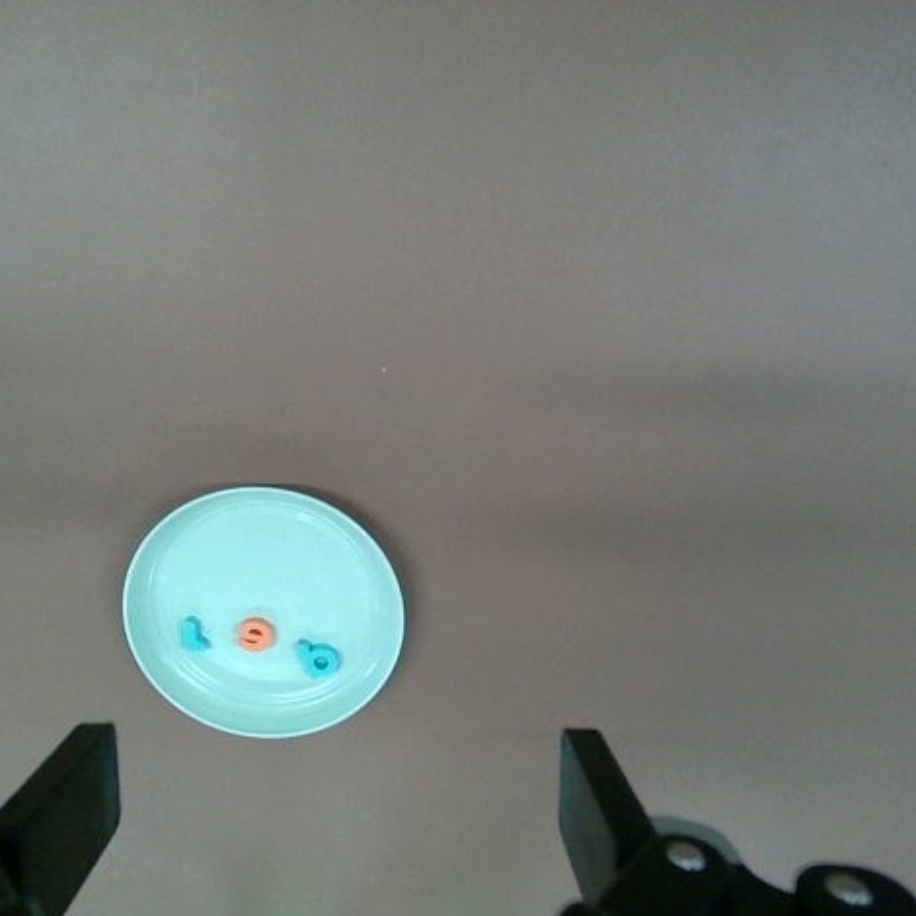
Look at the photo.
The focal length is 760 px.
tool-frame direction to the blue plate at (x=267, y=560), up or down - down
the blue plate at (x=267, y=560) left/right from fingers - 8 cm left
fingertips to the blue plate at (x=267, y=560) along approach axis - 37 cm
